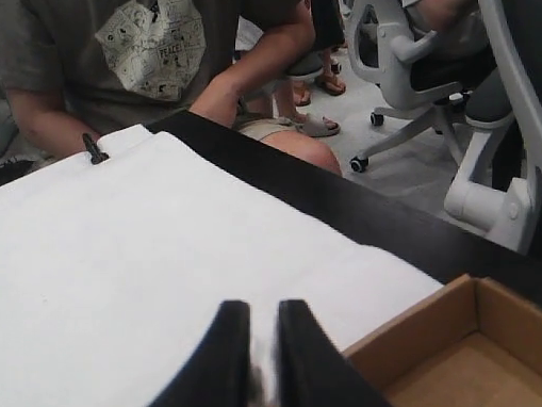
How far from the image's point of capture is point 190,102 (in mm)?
1013

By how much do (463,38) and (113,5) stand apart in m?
1.128

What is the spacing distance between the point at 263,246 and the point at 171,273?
0.082m

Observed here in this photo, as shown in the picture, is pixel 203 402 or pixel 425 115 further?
pixel 425 115

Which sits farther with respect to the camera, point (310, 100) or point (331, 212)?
point (310, 100)

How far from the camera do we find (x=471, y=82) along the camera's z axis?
1.732m

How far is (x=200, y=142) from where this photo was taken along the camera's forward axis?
66.0 centimetres

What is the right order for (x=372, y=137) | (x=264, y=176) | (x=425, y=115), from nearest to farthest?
(x=264, y=176)
(x=425, y=115)
(x=372, y=137)

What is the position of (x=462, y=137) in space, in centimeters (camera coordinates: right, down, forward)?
(72.8, -24.9, 199.6)

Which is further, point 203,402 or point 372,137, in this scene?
point 372,137

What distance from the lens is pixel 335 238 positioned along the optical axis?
446mm

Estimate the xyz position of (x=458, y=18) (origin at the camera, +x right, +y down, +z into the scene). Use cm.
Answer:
(50.4, -49.7, 141.1)

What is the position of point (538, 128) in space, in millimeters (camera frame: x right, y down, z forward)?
(292, -82, 578)

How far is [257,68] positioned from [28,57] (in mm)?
405

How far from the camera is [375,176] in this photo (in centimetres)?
200.7

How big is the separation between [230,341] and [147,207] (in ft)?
1.534

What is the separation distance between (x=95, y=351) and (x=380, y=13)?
57.75 inches

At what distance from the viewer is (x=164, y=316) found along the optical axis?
0.403 meters

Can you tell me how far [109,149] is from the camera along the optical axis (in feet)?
2.239

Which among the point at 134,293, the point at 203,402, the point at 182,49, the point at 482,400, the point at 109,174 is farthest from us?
the point at 182,49

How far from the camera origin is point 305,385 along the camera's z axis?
83 millimetres

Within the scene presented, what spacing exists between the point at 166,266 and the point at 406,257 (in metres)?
0.202

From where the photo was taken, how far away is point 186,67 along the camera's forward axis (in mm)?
960
